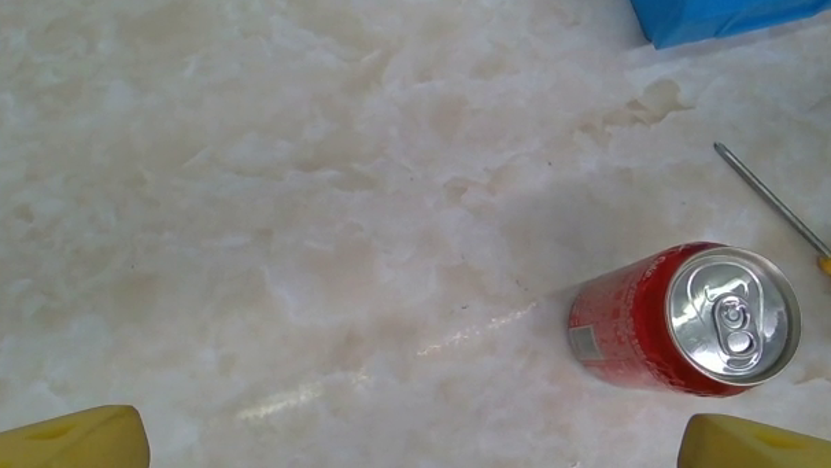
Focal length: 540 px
### State the distance between the gripper fingertips and the screwdriver @ [772, 205]. I need it in centimetres. A rough figure will do.
around 34 centimeters

